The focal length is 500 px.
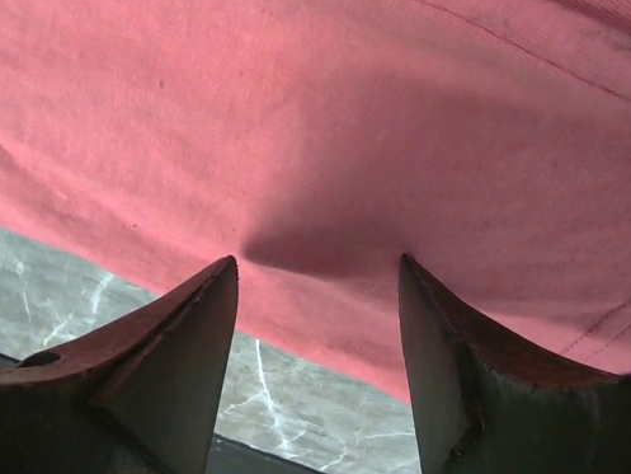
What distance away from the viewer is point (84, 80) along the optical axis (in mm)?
138

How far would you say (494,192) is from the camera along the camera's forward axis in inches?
4.80

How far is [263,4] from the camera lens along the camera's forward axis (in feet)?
0.355

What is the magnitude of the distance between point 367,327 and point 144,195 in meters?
0.087

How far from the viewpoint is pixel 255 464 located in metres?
0.289

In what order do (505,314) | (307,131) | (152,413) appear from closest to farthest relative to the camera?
(152,413) < (307,131) < (505,314)

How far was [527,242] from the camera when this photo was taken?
0.422 ft

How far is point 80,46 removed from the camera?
132 millimetres

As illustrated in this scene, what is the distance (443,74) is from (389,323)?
0.298ft

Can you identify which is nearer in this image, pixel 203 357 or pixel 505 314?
pixel 203 357

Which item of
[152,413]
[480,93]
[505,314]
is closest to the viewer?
[152,413]

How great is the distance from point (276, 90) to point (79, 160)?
7.5cm

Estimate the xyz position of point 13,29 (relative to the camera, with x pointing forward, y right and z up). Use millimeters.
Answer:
(134, -82, 56)

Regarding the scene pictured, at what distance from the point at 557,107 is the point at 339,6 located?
0.051 m

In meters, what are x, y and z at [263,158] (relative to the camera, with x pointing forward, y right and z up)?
(0.137, -0.014, 0.022)

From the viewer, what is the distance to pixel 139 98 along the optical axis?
136mm

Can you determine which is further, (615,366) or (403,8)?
(615,366)

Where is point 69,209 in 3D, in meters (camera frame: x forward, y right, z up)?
(0.178, -0.087, 0.010)

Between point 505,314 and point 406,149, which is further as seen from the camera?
point 505,314

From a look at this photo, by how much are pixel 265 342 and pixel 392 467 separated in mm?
98

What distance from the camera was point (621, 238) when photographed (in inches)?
4.70

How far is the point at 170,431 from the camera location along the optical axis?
3.68 inches

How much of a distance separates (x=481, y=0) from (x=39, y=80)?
0.402 ft
